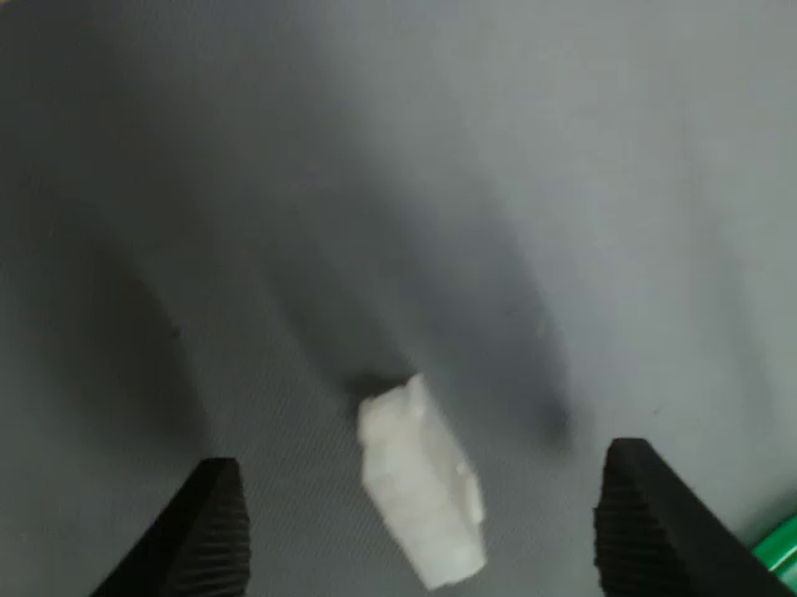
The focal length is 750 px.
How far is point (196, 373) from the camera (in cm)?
13.2
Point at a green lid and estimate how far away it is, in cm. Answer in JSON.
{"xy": [776, 552], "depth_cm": 13.5}
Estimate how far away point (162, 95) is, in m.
0.12
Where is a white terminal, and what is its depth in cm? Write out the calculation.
Pixel: (419, 475)
Edges: (374, 398), (473, 574)
Span in pixels = sqrt((473 - 374)^2 + (574 - 398)^2) = 202 px
Physical span: about 3.0 cm
Distance from the camera = focal length * physical span / span in pixels = 750 * 3.0 / 202 = 11.1 cm
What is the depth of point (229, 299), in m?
0.13
